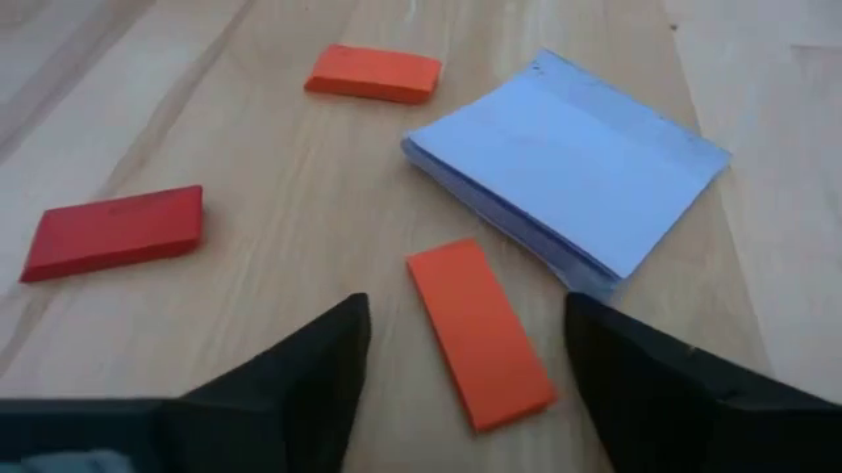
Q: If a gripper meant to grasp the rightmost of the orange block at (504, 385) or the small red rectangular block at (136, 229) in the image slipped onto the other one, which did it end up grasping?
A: the small red rectangular block
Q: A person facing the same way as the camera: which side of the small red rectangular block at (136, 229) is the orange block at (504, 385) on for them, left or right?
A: right
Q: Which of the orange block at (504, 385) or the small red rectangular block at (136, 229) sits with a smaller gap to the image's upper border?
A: the small red rectangular block
